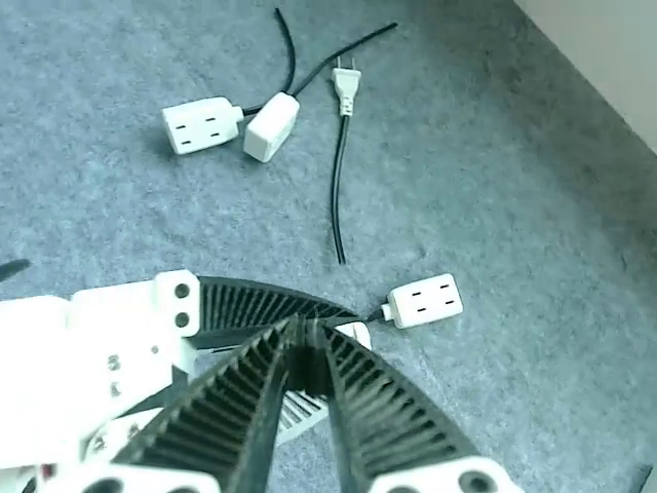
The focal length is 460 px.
In camera coordinates, the white rectangular outlet block at [199, 125] has a depth of 332 millimetres.
In camera coordinates, the surface at [470, 44] has a depth of 419 millimetres.
In camera coordinates, the surface at [146, 174] has a depth of 340 millimetres.
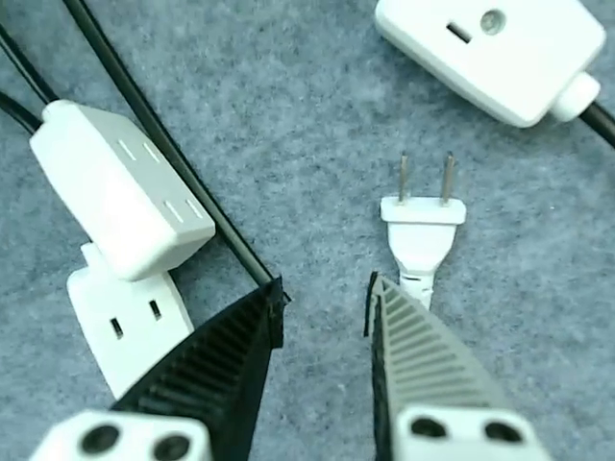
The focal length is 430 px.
In camera coordinates, the white two-prong plug at [421, 226] has a depth of 130 millimetres.
In camera coordinates, the surface at [136, 74] has a depth of 132 millimetres.
In camera coordinates, the surface at [169, 428] has a depth of 73 millimetres.
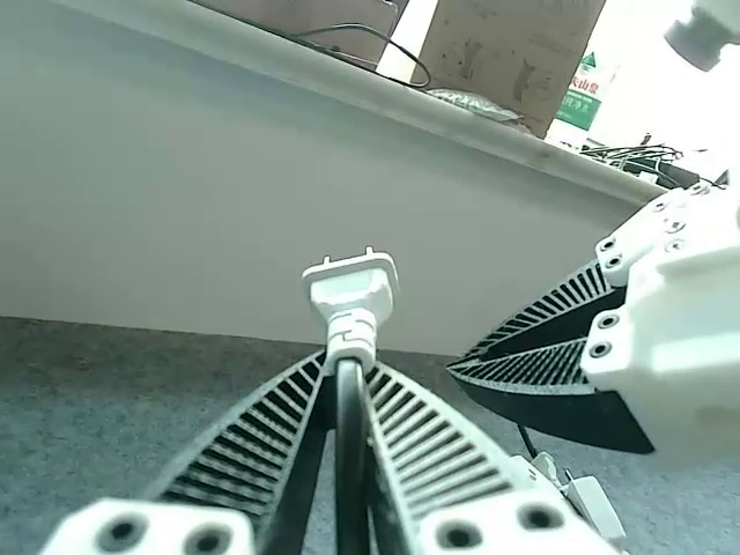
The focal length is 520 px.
In camera coordinates, the surface at [296, 65] has a depth of 398 millimetres.
In camera coordinates, the surface at [443, 187] has a depth of 537 millimetres.
In camera coordinates, the surface at [671, 485] has a depth of 501 millimetres.
